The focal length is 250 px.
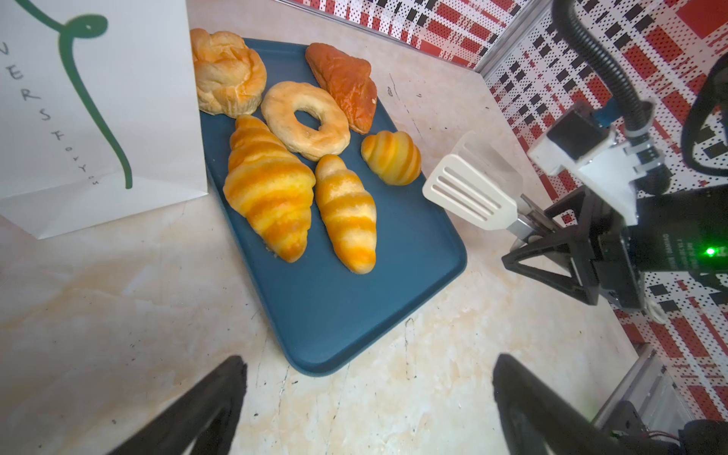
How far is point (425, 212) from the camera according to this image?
1.209 ft

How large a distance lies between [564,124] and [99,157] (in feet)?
1.042

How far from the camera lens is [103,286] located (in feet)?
0.610

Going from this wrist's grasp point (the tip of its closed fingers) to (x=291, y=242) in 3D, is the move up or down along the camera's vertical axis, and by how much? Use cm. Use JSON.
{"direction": "up", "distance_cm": 3.6}

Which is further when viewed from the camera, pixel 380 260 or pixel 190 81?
pixel 380 260

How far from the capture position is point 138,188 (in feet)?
0.618

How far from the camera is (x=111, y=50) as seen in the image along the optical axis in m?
0.114

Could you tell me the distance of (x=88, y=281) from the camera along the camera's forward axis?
0.602 ft

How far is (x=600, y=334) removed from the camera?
18.11 inches

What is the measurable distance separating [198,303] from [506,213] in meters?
0.278

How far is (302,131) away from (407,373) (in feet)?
0.878

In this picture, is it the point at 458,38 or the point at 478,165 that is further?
the point at 458,38

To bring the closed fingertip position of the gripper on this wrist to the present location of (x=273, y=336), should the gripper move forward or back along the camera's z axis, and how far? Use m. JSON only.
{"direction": "forward", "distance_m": 0.129}

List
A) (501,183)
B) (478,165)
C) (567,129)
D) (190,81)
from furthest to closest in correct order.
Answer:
(501,183) > (478,165) > (567,129) > (190,81)

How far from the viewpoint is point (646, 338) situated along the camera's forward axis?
1.745 feet

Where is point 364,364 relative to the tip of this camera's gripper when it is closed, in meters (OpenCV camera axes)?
(-0.004, 0.077, 0.155)

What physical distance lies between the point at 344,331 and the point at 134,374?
156mm

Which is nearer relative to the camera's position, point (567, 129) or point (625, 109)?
point (625, 109)

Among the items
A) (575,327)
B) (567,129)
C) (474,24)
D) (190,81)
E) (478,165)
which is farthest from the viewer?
(474,24)

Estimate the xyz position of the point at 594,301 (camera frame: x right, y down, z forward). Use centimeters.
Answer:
(19.0, 6.0, 21.6)

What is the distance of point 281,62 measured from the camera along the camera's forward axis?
0.358 metres

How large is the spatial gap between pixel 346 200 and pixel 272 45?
0.824 feet

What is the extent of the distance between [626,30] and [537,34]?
0.583ft

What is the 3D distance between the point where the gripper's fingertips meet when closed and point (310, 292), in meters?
0.166

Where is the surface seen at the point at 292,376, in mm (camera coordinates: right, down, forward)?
(-65, 121, 218)

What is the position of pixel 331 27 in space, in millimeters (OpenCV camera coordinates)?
(-69, -333, 463)

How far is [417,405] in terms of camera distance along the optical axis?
0.257 metres
